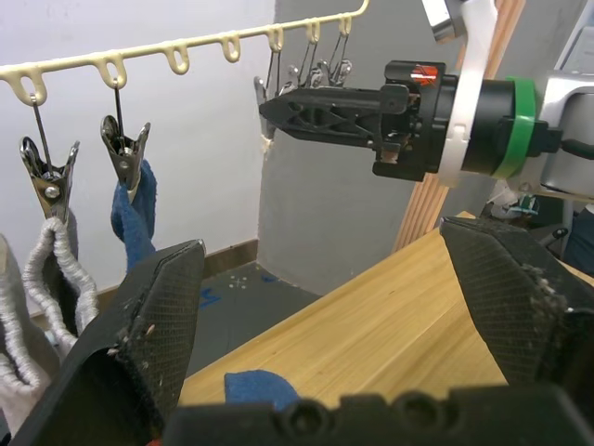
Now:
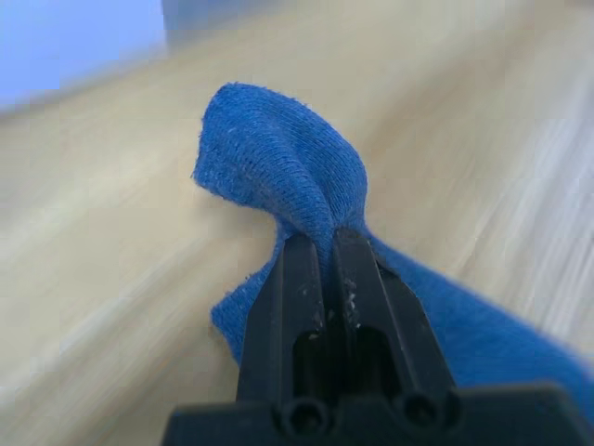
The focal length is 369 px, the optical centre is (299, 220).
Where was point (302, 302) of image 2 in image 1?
on the gripper
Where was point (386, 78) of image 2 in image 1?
[412, 325]
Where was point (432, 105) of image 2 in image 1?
[438, 343]
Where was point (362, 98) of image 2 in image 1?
[399, 338]
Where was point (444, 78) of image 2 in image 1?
[446, 325]
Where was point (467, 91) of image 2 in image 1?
[459, 334]
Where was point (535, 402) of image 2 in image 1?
on the gripper
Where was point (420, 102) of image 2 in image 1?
[432, 341]
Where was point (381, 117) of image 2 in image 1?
[409, 351]
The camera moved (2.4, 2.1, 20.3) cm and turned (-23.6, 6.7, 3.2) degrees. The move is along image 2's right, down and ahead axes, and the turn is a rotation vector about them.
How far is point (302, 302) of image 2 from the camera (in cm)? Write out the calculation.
Same point in image 1: it moves with the camera, so can't triangulate
Estimated depth ≈ 6.9 cm
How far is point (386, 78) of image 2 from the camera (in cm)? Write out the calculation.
Same point in image 1: (412, 325)
Lens distortion: small
With the camera's turn undone = (412, 325) rotated by (23.6, -6.7, -3.2) degrees = (365, 164)
Shift in y = 164 − 78 = 86 px
Pixels from centre = 164 − 220 = -56 px
Depth = (focal length × move down − pixels from centre × move ahead) ÷ shift = (369 × 2.1 − (-56) × 20.3) ÷ 86 = (774.9 − (-1136.8)) ÷ 86 = 1911.7 ÷ 86 = 22.2 cm
